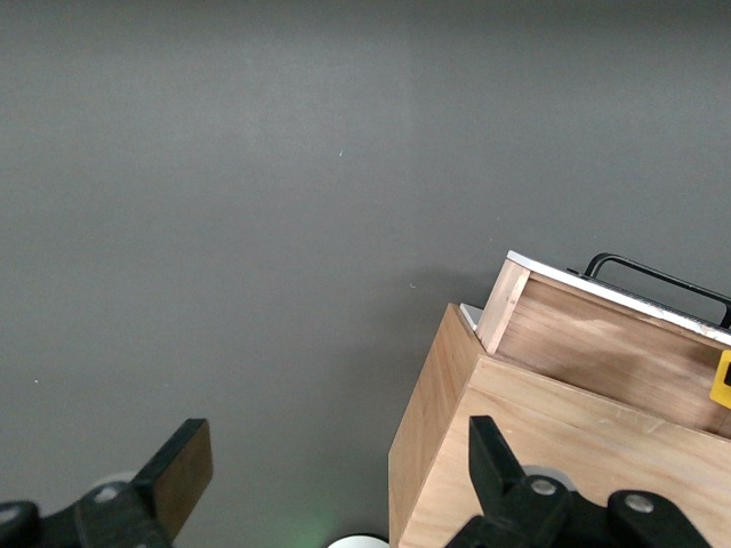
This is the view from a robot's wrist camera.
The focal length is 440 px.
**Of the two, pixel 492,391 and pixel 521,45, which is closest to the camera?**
pixel 492,391

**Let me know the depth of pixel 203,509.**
70.7 centimeters

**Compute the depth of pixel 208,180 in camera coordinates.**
60.4 centimeters

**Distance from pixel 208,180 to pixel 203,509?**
51.9 centimeters

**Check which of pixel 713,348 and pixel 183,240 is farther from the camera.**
pixel 183,240

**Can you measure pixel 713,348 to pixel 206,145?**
66.6 centimeters

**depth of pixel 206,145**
59.5 centimeters

